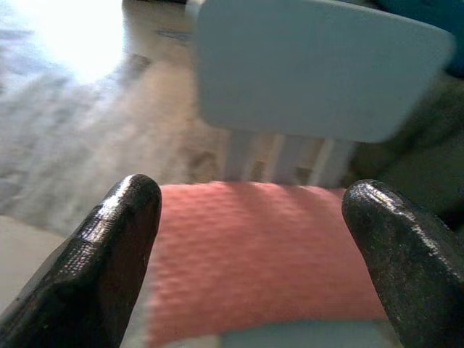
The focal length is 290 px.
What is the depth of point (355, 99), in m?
0.447
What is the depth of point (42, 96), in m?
1.065
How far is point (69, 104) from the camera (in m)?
1.064
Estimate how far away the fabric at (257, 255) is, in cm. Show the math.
Real size ≈ 22.1 cm
Edges: (248, 183), (266, 322)
Apparent size = √((266 - 248)² + (322 - 183)²) = 140 px
Depth = focal length × real size / apparent size = 290 × 22.1 / 140 = 45.8 cm
